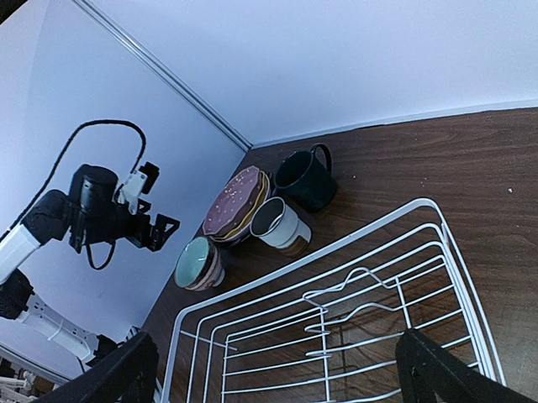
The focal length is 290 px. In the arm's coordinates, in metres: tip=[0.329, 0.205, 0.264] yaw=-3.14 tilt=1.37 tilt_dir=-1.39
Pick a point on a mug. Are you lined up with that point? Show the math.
Mug: pixel (303, 180)
Spot straight below the gripper: (435, 396)
Offset right in the picture ≈ -0.075 m
Offset up in the picture ≈ 0.352 m
Picture right, in the arm's axes = (cos(yaw), sin(yaw)) = (cos(-3.14), sin(-3.14)) = (-1.000, -0.002)
Picture up, in the arm's axes = (-sin(yaw), cos(yaw)) = (0.002, -1.000)
Move = offset right * picture right + offset up * picture up = -0.075 * (-1.000, -0.002) + 0.352 * (0.002, -1.000) = (0.076, -0.352) m
Target = tip + move = (0.329, 0.205) + (0.076, -0.352) = (0.405, -0.147) m
Length of the move = sqrt(0.076^2 + (-0.352)^2) = 0.360 m
Lined up (within 0.02 m)? 0.360 >= 0.02, so no
